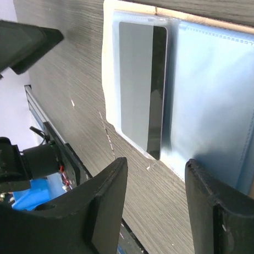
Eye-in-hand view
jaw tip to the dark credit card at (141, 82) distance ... 5.3 cm
